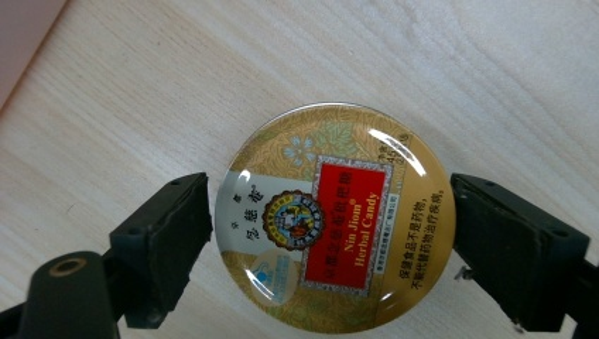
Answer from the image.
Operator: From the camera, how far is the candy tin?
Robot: 8.8 centimetres
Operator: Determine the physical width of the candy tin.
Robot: 6.4 centimetres
